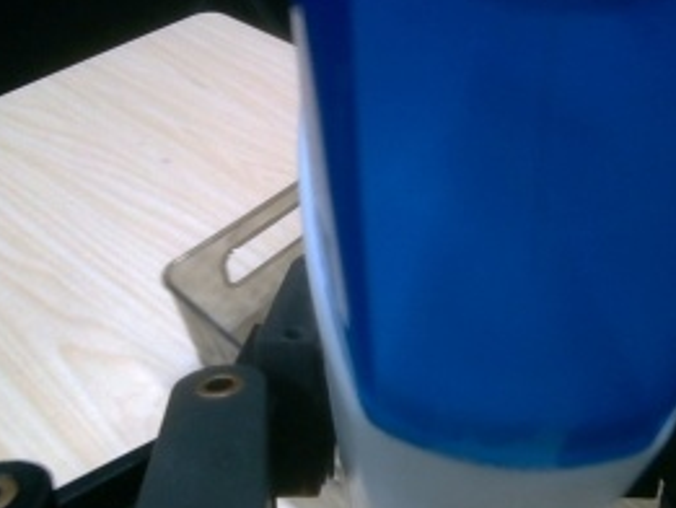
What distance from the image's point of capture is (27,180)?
1.508 ft

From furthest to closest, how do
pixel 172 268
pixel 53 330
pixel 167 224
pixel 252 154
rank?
pixel 252 154
pixel 167 224
pixel 53 330
pixel 172 268

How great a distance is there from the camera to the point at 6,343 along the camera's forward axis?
1.173 ft

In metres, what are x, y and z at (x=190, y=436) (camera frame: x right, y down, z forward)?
(-0.016, 0.020, 0.064)

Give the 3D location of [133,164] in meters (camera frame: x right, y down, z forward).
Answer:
(-0.162, -0.072, 0.467)

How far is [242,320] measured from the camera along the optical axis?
0.35 meters

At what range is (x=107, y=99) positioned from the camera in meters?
0.53

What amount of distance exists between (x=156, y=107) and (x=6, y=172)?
5.15 inches

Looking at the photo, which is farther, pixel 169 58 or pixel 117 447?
pixel 169 58

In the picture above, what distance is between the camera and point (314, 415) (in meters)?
0.08

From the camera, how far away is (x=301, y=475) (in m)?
0.08

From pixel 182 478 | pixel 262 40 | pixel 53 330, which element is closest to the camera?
pixel 182 478

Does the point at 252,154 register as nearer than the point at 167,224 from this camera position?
No

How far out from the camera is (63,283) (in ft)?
1.27

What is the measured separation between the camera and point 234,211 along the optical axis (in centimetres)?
42.9

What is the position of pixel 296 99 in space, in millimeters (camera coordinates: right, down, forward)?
(-37, -143, 526)

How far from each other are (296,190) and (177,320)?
11.4 cm

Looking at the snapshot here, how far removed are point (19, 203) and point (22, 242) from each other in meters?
0.04

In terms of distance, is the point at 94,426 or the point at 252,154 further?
the point at 252,154

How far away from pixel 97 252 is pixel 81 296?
3.9 cm

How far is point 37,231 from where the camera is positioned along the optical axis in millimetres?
420

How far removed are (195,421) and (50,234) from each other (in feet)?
1.31

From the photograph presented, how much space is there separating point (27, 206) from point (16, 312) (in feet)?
0.33
